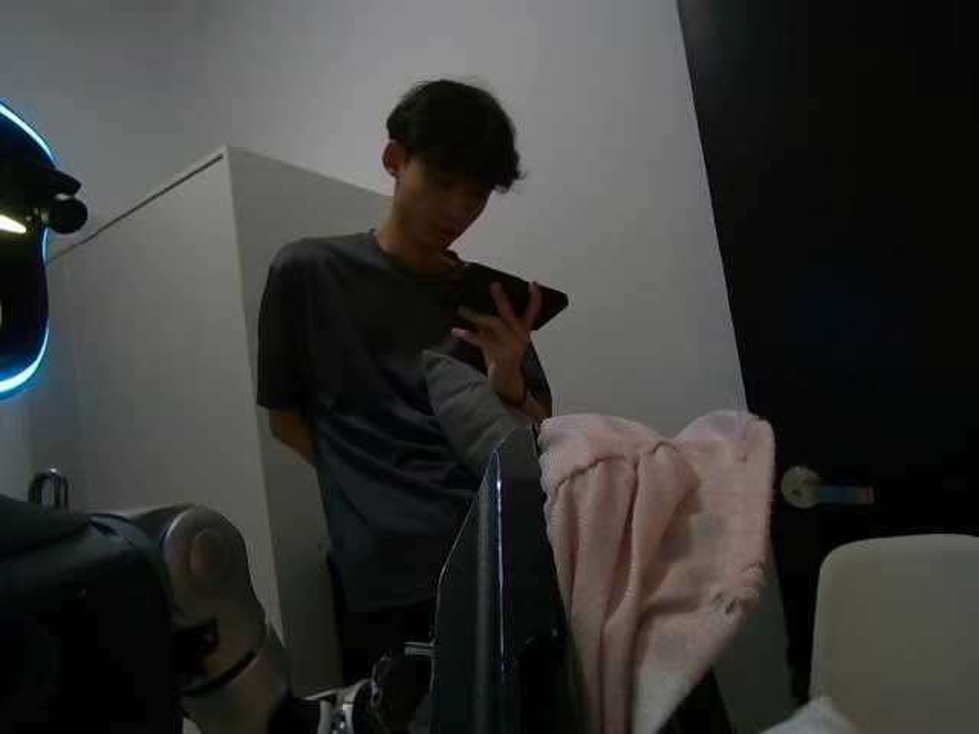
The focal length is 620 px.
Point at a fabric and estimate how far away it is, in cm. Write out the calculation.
Location: (348, 320)
Opposite edges: (365, 608), (374, 238)
Apparent size = √((374 − 365)² + (608 − 238)²) = 370 px
Actual size ≈ 56.4 cm
Depth = focal length × actual size / apparent size = 620 × 56.4 / 370 = 94.5 cm
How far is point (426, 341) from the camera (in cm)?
93.1
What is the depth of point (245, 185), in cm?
114.6
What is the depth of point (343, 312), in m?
0.919
